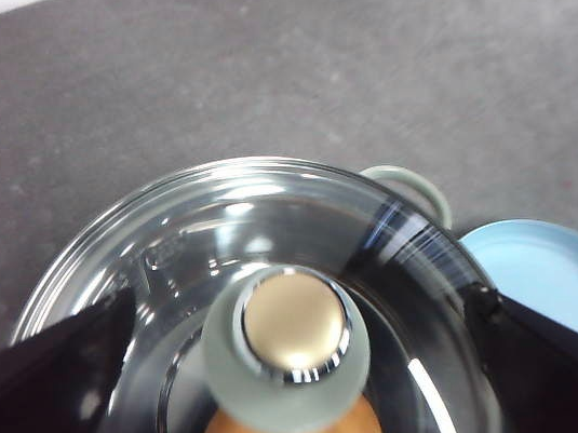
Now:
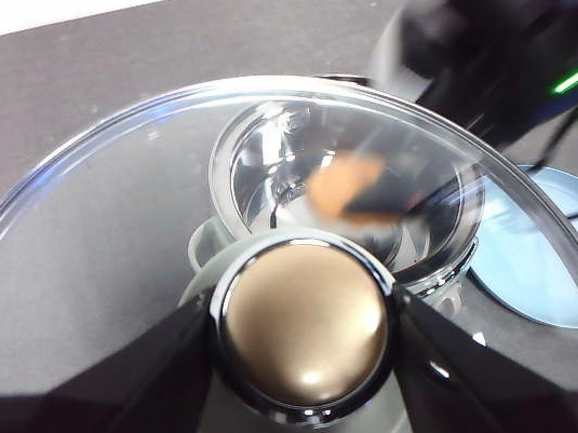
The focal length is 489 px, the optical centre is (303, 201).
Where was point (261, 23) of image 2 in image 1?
[89, 55]
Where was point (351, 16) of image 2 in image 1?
[217, 31]
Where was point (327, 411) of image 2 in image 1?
moved
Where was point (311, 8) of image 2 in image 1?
[159, 24]
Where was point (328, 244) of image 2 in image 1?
moved
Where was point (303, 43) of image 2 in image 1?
[156, 80]
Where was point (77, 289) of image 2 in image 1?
out of view
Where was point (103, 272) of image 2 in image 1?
out of view
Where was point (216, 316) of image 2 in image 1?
moved
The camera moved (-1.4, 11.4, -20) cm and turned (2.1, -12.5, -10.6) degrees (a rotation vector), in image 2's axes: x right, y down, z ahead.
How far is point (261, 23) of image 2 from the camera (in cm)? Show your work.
In image 1: (89, 55)
Lens distortion: small
Without the rotation = (89, 55) rotated by (-2.1, 12.5, 10.6) degrees = (234, 58)
Shift in y = 58 - 23 = 35 px
Pixels from centre = 58 - 201 = -143 px
Depth = (focal length * move down - pixels from centre * move ahead) / shift = (489 * 11.4 - (-143) * (-20)) / 35 = (5574.6 - 2860) / 35 = 2714.6 / 35 = 77.6 cm
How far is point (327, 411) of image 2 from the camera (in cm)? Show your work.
In image 1: it moved, so can't triangulate
Depth by eye: about 10.2 cm
